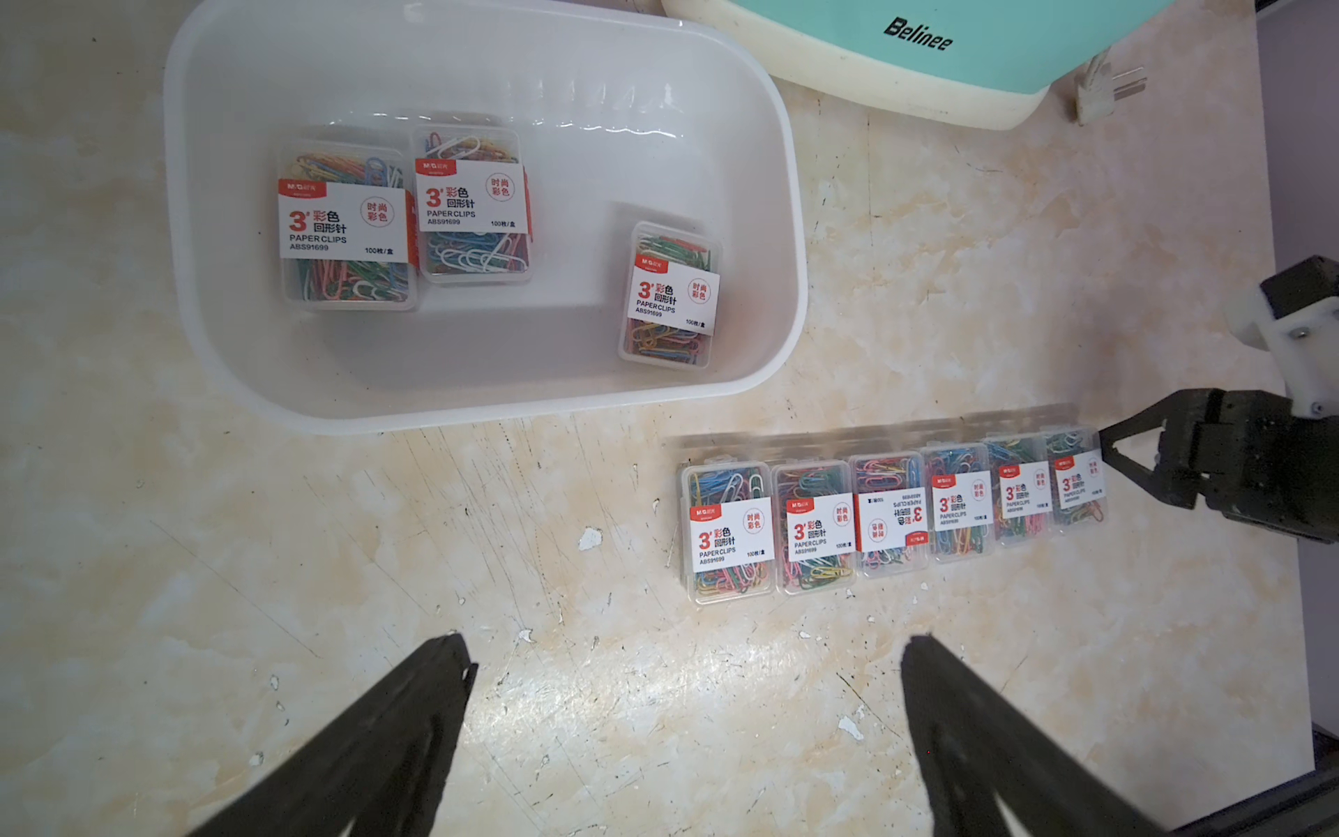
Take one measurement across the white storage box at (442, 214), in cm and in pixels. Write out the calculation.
Actual span ≈ 24.4 cm
Edges: (169, 219), (800, 208)
Apparent span = sqrt((800 - 169)^2 + (219 - 208)^2) = 631 px
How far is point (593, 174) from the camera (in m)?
0.261
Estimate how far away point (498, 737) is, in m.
0.238
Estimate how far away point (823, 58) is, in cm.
27.5
